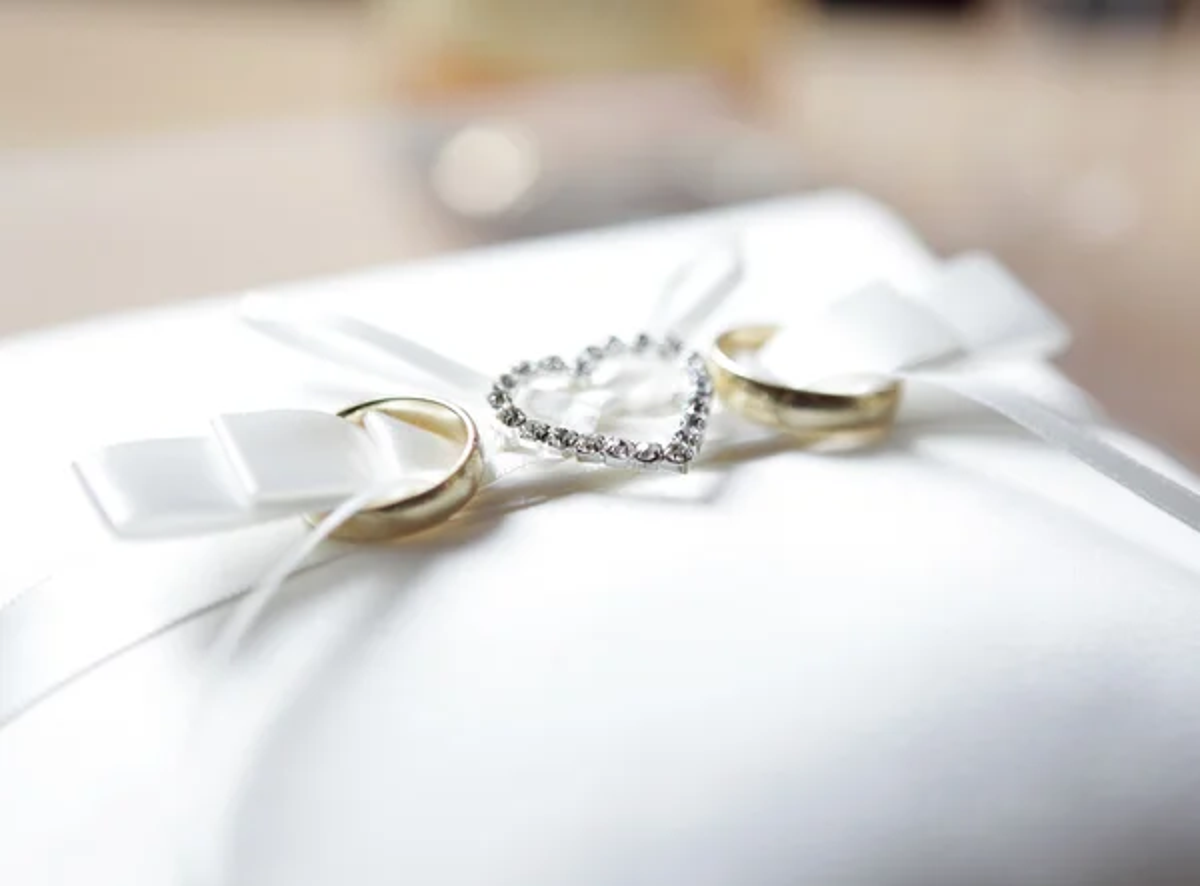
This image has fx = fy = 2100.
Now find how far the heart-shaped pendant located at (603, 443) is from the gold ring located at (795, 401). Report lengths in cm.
roughly 2.3 centimetres
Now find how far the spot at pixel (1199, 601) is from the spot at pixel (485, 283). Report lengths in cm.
roughly 9.6 centimetres
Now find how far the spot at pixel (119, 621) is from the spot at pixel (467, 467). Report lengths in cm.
roughly 3.8 centimetres
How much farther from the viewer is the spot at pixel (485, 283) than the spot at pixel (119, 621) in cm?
roughly 5.5 centimetres
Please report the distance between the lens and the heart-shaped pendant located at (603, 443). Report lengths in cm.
roughly 22.2 centimetres
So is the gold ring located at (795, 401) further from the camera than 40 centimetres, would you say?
no
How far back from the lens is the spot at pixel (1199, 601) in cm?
roughly 21.7 centimetres
